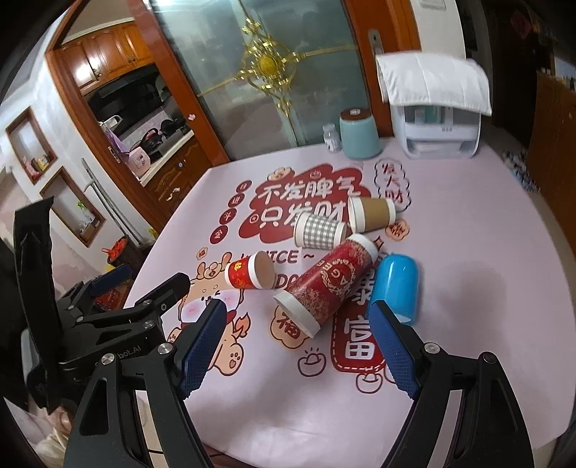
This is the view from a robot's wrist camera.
What is the depth value of the brown sleeved cup at <372, 212>? Use cm. Answer in a sentence.
Answer:
Looking through the camera, the brown sleeved cup at <372, 212> is about 39.0 cm away.
Is the tall red patterned cup at <325, 284> nearer the camera than the grey checked cup at <319, 231>, or is it the reverse? Answer in a sentence.
Answer:
Looking at the tall red patterned cup at <325, 284> and the grey checked cup at <319, 231>, what sits nearer the lens is the tall red patterned cup.
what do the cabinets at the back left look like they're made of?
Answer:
Brown wood
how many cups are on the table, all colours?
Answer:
Five cups
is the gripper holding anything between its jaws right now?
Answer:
No, there's nothing held between the jaws.
Is the camera more than 10 cm away from the blue plastic cup at <396, 288>?
Answer:
yes
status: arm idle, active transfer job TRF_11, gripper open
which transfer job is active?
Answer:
The active transfer job is TRF_11.
